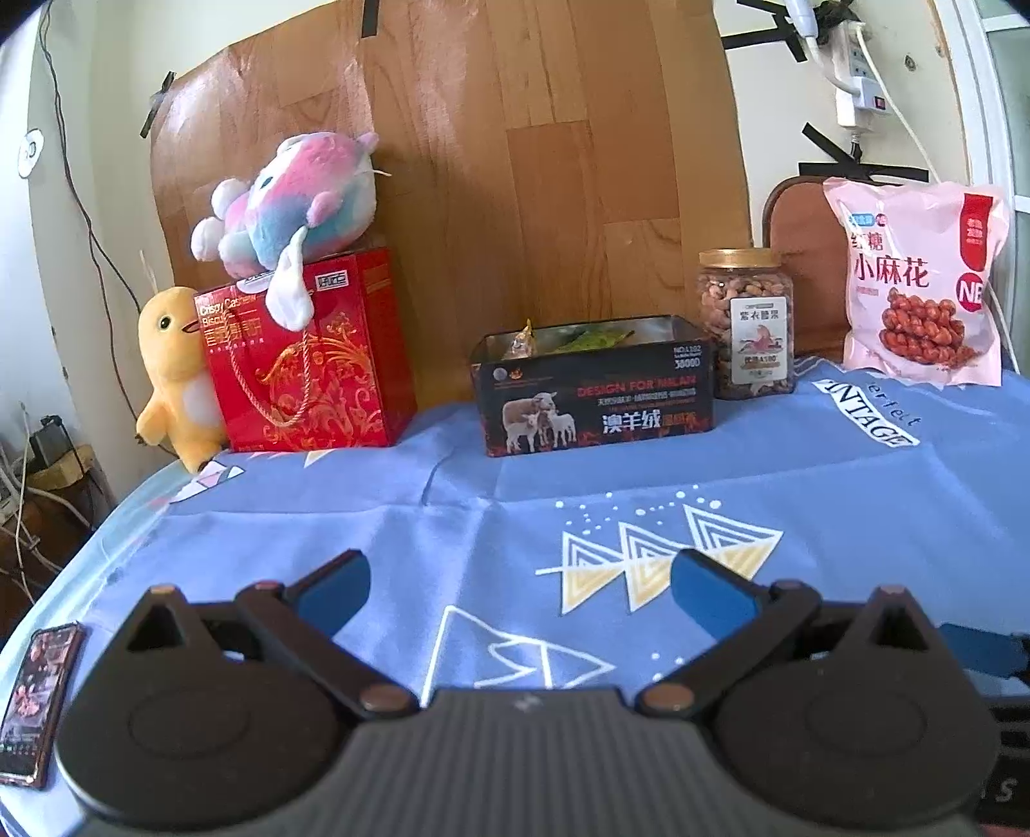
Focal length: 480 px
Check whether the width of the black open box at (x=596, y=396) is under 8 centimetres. No.
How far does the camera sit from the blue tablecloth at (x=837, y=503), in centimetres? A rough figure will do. Close to 26 centimetres.
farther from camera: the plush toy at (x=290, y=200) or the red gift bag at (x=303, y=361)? Looks like the red gift bag.
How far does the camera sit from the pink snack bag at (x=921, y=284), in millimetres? That's 354 millimetres.
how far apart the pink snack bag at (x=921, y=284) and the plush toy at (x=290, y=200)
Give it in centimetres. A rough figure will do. Best guess: 62 centimetres.
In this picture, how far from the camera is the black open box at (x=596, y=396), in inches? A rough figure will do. It's roughly 15 inches from the lens.
